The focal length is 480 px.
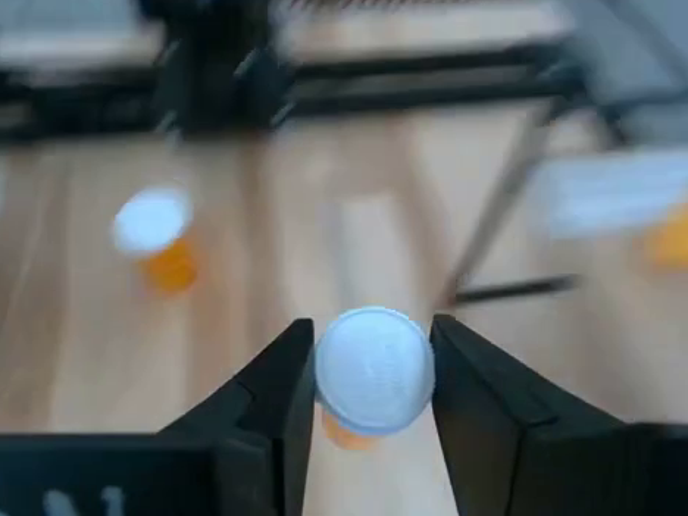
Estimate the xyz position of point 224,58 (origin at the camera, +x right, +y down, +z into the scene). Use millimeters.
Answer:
(-106, -176, 413)

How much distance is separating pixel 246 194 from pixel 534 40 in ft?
1.187

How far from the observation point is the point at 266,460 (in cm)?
6.4

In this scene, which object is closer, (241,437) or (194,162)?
(241,437)

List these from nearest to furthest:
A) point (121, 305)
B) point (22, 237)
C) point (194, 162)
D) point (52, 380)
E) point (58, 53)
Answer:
point (52, 380), point (121, 305), point (22, 237), point (194, 162), point (58, 53)

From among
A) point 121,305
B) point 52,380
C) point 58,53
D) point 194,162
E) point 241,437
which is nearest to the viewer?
point 241,437

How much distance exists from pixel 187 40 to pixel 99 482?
1.478 feet

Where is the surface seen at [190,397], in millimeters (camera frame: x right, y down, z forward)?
(-102, 93, 311)

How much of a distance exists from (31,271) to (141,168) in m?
0.127

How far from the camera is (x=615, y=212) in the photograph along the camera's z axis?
0.225 m

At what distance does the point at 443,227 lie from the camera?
1.318 feet

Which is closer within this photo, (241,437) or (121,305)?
(241,437)

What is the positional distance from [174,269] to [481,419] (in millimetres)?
295

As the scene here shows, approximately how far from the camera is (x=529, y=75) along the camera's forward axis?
0.499 meters

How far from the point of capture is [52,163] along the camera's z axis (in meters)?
0.418

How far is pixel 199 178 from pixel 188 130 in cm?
4.9

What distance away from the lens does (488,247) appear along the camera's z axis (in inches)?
15.48

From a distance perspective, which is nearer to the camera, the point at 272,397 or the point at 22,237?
the point at 272,397

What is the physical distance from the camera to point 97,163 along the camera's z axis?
1.379 feet

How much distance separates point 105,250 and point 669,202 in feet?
1.221

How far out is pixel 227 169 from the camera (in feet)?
1.391

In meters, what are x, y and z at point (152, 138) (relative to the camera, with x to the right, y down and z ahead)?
(-0.182, -0.113, 0.441)

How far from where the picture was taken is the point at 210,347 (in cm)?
33.1
